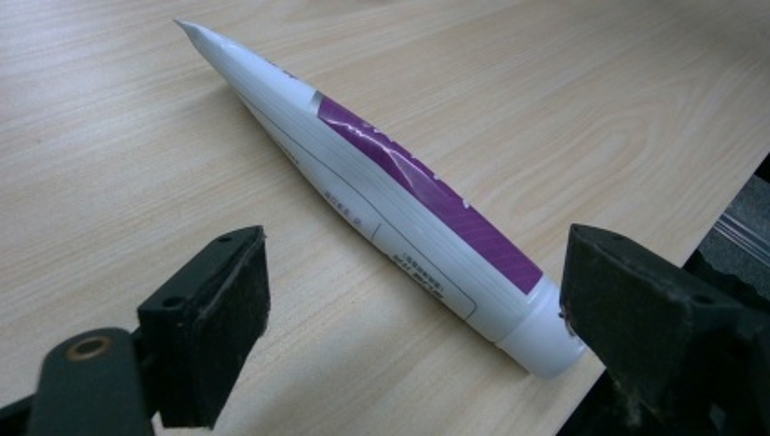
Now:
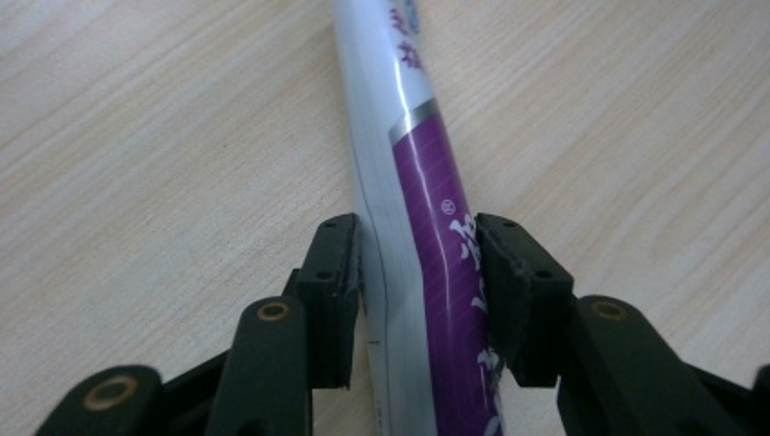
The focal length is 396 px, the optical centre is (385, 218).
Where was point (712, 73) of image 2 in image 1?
[551, 124]
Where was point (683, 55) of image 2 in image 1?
[533, 113]
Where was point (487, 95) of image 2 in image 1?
[407, 113]
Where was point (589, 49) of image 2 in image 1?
[474, 102]
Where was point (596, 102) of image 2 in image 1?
[478, 127]
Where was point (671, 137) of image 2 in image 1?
[526, 150]
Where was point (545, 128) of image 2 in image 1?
[444, 134]
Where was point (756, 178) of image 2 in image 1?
[581, 179]
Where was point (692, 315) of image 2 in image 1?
[542, 247]
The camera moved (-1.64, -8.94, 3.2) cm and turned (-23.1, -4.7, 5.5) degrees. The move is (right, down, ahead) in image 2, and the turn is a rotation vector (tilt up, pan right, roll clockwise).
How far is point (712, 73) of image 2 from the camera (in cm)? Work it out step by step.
Match in image 1: (551, 124)
Lens distortion: small
Without the rotation = (551, 124) rotated by (23.1, 4.7, -5.5) degrees = (613, -108)
Shift in y = -108 - 73 = -181 px
Pixels from centre = -108 - 218 = -326 px
Depth = (focal length * move down - pixels from centre * move ahead) / shift = (396 * (-8.94) - (-326) * 3.2) / (-181) = (-3540.24 - (-1043.2)) / (-181) = -2497.04 / (-181) = 13.8 cm
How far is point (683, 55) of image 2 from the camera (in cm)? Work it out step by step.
Match in image 1: (533, 113)
Lens distortion: small
Without the rotation = (533, 113) rotated by (23.1, 4.7, -5.5) degrees = (590, -122)
Shift in y = -122 - 55 = -177 px
Pixels from centre = -122 - 218 = -340 px
Depth = (focal length * move down - pixels from centre * move ahead) / shift = (396 * (-8.94) - (-340) * 3.2) / (-177) = (-3540.24 - (-1088)) / (-177) = -2452.24 / (-177) = 13.9 cm
